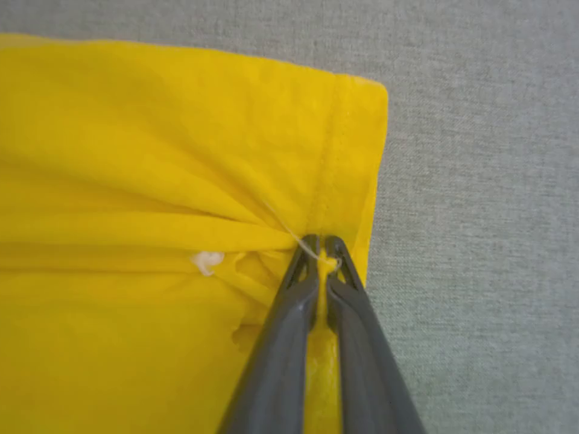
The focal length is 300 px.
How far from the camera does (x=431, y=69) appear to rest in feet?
0.36

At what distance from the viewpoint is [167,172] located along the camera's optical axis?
0.10m

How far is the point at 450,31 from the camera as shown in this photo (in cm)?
11.3

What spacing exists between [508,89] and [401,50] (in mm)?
45

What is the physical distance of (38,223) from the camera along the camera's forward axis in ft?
0.31

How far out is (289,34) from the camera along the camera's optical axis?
0.365 feet

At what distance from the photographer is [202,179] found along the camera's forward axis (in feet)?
0.32

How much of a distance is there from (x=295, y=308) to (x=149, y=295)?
51mm

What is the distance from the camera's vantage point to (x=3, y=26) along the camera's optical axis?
11.2cm

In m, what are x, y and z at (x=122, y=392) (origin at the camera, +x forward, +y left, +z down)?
(0.093, 0.051, 0.054)

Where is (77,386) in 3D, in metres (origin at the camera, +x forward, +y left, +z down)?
(0.093, 0.065, 0.052)

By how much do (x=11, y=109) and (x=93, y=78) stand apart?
2.7 centimetres

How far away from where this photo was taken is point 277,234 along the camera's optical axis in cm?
9.7

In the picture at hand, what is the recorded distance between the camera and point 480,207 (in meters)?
0.10

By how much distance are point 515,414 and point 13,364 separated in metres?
0.17

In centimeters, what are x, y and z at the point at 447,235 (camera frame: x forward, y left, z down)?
(10.3, -5.7, 0.7)
